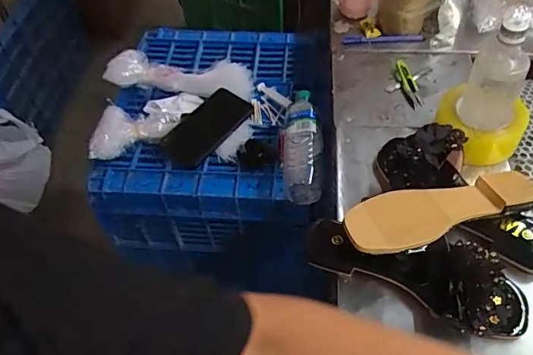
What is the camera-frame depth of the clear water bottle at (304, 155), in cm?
74.7
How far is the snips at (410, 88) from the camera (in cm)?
72.6
